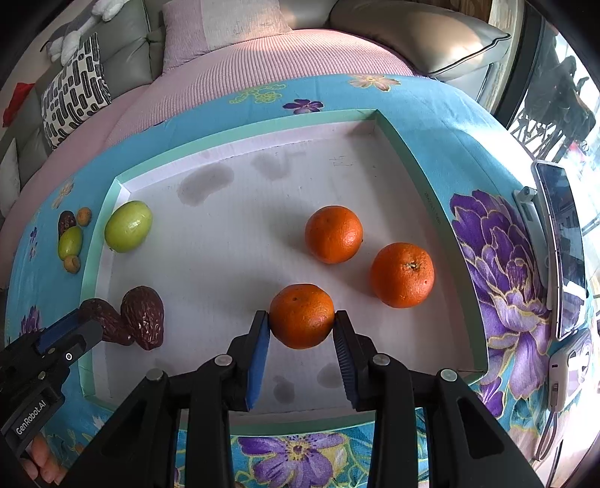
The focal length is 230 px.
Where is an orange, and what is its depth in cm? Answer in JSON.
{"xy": [300, 312], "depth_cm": 10.8}
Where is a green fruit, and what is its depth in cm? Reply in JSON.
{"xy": [128, 226], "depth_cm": 15.2}
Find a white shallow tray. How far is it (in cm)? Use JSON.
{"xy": [232, 209], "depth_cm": 18.1}
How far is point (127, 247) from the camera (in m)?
0.16
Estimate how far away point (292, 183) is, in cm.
18.5
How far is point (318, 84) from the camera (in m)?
0.26
